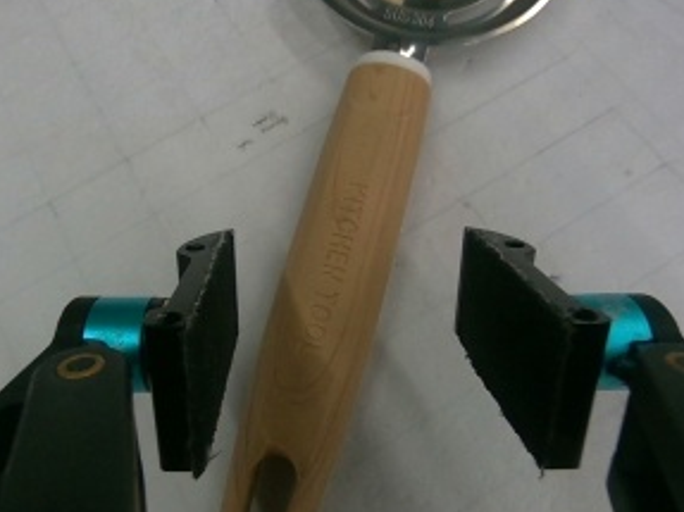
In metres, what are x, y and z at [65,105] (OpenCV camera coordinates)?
(-0.081, -0.044, 0.143)

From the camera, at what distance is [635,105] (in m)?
0.141

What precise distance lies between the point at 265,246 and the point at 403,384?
0.155ft

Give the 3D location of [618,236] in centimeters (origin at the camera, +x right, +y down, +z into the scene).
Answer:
(6.6, -0.5, 13.1)

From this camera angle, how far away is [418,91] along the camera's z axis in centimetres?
12.3

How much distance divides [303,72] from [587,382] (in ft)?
0.362

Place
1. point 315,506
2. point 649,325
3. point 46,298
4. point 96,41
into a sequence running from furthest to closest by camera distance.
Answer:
point 96,41 > point 46,298 > point 315,506 > point 649,325

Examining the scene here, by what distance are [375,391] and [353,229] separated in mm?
38

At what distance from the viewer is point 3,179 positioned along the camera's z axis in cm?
13.7

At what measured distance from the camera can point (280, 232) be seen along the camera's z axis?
0.132 meters

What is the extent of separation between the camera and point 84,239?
13.1cm

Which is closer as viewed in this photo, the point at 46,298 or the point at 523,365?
the point at 523,365

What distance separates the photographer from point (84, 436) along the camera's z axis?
0.050 m

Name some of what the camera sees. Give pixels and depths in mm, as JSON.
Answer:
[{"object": "pale wooden handle", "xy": [346, 260], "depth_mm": 111}]

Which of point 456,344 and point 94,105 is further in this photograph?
point 94,105

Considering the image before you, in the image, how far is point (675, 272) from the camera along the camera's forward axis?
128 mm

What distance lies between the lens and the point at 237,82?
0.145 metres

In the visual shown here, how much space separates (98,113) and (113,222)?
0.115 ft
